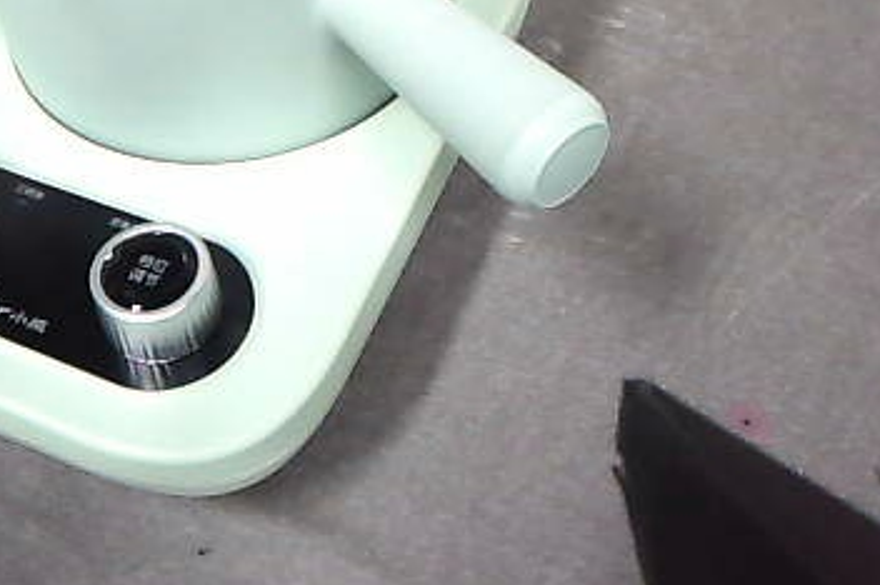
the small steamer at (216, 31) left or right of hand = left
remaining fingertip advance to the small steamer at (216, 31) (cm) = 19.3
